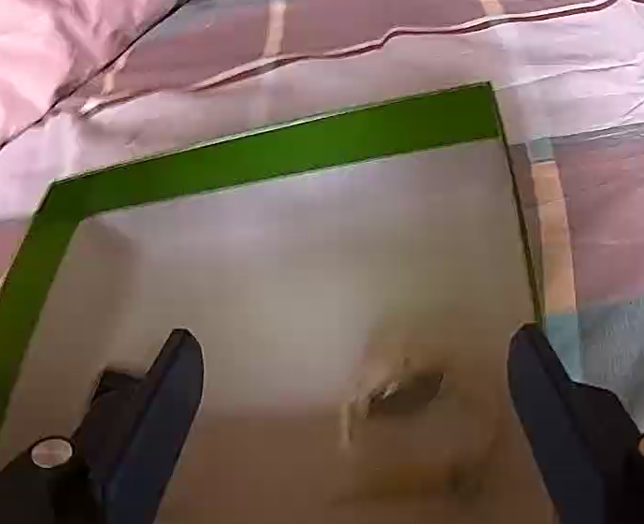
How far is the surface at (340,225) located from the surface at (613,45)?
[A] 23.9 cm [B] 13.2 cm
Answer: [A] 23.9 cm
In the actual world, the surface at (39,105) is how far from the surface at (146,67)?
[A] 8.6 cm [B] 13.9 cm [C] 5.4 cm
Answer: [B] 13.9 cm
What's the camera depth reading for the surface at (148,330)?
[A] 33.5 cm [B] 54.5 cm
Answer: [A] 33.5 cm
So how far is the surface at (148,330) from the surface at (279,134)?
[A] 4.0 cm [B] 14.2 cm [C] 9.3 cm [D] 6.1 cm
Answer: [B] 14.2 cm
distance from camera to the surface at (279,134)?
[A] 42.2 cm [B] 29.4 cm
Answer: [B] 29.4 cm
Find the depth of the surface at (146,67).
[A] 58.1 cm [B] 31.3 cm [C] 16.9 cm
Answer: [A] 58.1 cm
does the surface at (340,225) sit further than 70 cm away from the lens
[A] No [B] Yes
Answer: [A] No
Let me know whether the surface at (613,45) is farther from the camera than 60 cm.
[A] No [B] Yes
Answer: [A] No
